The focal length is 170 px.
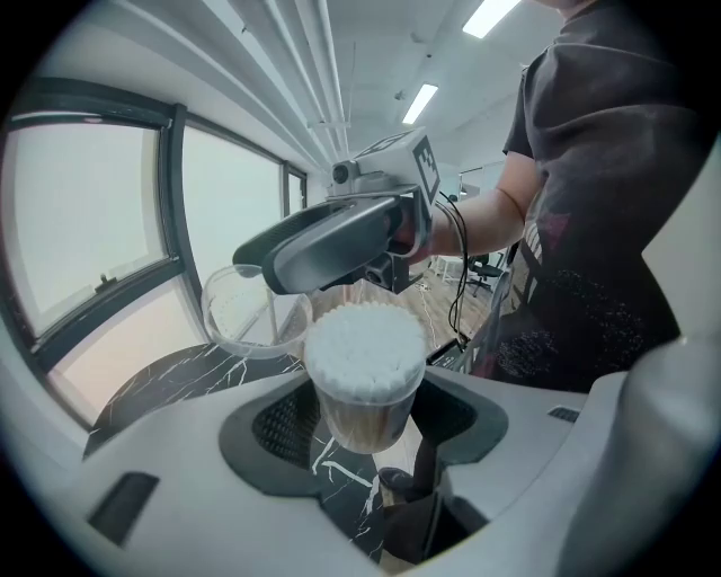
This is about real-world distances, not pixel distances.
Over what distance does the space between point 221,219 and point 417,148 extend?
5.015 ft

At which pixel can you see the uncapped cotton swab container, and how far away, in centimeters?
[362, 414], 5.7 centimeters

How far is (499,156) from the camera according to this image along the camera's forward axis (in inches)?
83.78

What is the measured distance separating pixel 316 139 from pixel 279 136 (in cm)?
74.6

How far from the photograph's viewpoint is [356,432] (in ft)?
0.211

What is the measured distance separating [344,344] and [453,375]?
0.173 feet

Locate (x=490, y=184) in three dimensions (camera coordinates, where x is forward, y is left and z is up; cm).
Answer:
(260.5, -255.0, 201.8)

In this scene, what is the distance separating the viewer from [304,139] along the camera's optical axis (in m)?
1.698

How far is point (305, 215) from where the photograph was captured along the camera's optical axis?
0.466ft

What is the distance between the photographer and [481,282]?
2698 millimetres

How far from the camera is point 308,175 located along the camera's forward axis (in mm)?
2782

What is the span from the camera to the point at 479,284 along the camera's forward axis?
2.687 meters

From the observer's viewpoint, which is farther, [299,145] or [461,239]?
[299,145]

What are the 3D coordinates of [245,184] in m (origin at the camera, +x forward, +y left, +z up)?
(1.277, 1.102, 0.958)

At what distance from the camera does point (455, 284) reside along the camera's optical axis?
2930 mm

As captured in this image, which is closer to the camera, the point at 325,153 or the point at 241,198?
the point at 241,198

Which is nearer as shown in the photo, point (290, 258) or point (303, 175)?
point (290, 258)

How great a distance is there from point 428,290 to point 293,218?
278.2 cm
